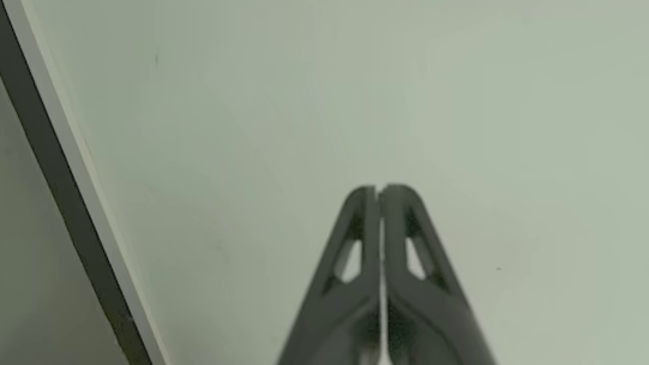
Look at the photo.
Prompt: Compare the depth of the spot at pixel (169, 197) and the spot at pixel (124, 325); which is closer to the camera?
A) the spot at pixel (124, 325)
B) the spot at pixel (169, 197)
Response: B) the spot at pixel (169, 197)

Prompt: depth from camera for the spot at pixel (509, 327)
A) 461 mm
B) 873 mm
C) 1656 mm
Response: B) 873 mm

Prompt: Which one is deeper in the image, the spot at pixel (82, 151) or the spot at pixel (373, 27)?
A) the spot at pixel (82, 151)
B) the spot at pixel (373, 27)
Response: A) the spot at pixel (82, 151)

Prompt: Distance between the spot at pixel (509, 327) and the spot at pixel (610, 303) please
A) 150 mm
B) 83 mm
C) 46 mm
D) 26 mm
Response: A) 150 mm

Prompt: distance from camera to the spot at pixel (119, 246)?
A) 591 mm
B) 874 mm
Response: B) 874 mm

